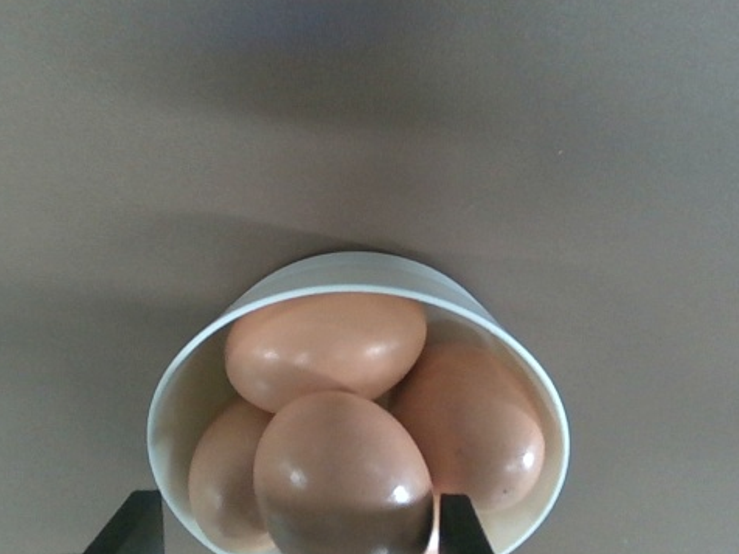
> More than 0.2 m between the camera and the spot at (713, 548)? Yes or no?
Yes
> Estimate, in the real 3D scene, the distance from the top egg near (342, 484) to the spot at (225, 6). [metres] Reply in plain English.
The distance from the top egg near (342, 484) to the spot at (225, 6) is 0.122 m.
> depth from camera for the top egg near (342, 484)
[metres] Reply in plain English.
The camera sees the top egg near (342, 484) at a depth of 0.130 m.
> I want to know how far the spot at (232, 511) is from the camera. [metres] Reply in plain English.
By my estimate, the spot at (232, 511) is 0.167 m from the camera.
